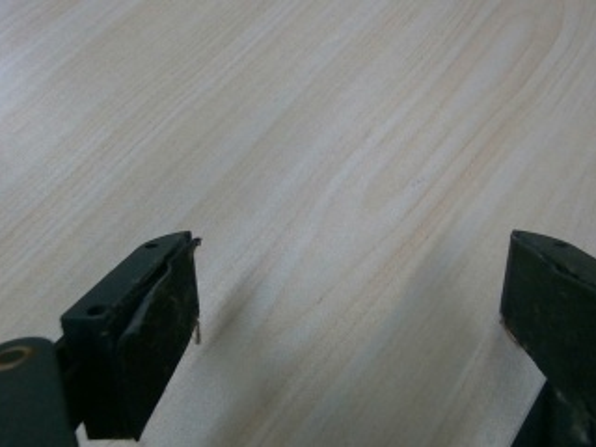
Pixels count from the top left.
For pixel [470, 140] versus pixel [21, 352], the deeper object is pixel [470, 140].
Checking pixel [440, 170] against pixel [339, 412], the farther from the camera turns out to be pixel [440, 170].
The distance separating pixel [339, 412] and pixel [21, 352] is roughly 76 mm.
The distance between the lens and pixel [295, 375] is 111 mm.
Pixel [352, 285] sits 119 mm from the camera.
